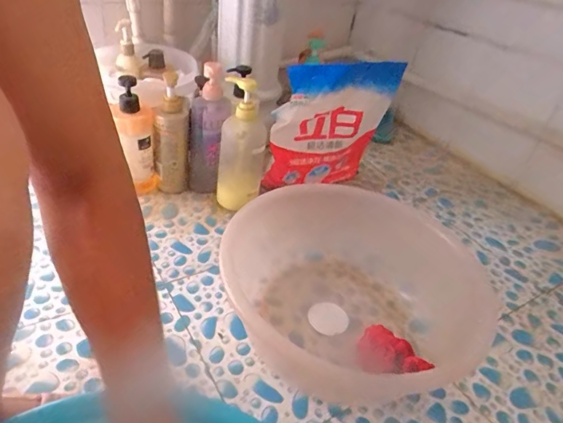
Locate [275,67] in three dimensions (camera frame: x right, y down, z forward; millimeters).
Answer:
(-16, -372, 1051)

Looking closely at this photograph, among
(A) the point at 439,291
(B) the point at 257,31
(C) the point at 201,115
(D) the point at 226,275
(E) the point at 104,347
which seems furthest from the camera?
(B) the point at 257,31

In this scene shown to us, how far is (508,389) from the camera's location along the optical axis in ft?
1.978

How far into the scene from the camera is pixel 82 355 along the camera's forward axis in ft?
1.756

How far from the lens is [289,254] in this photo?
0.752 meters

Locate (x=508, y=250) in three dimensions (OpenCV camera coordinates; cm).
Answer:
(46.0, 7.9, 86.1)

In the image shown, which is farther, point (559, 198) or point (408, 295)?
point (559, 198)

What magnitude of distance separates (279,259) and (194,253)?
0.154 meters

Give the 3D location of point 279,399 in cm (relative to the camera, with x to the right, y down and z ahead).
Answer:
(-0.4, 24.6, 53.4)

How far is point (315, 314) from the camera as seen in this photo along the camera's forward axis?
0.647 meters

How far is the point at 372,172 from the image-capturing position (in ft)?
3.397

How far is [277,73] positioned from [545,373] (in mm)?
827

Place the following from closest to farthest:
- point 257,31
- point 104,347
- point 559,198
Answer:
point 104,347 → point 257,31 → point 559,198

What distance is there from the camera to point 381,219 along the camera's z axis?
696 millimetres

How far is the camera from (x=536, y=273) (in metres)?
0.810

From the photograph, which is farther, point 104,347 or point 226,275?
point 226,275

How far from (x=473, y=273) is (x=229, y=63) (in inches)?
26.73

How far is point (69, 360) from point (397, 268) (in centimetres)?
52.1

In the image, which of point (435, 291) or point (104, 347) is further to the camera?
point (435, 291)

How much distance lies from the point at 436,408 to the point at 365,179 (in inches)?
22.90

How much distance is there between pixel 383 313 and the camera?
0.687 metres

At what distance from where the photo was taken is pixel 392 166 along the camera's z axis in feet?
3.457

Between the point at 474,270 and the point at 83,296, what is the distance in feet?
1.796
